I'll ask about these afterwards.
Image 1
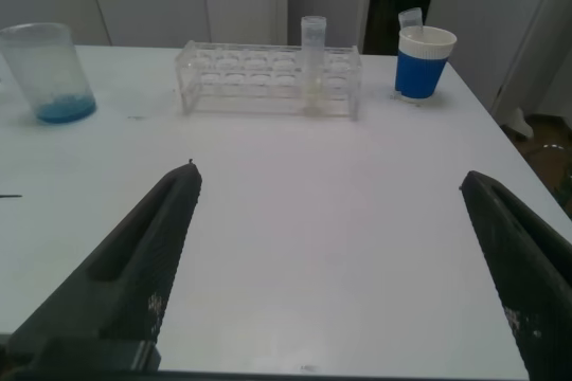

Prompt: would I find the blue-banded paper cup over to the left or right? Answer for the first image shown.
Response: Right

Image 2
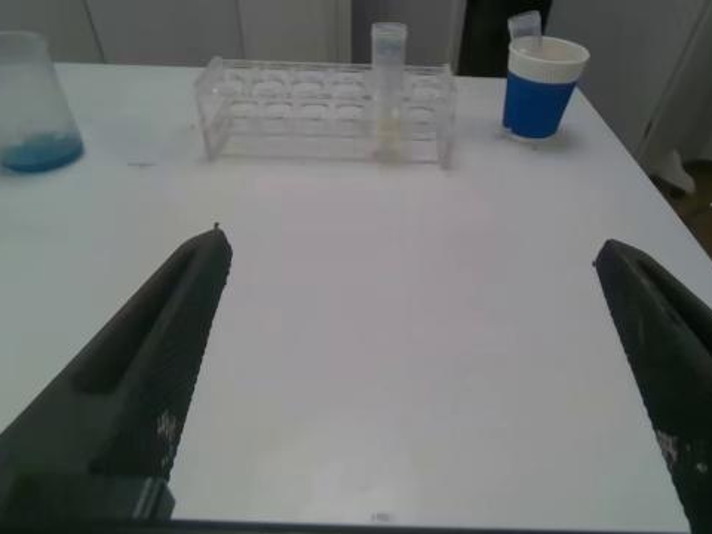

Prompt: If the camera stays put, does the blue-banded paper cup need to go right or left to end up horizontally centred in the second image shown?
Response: Left

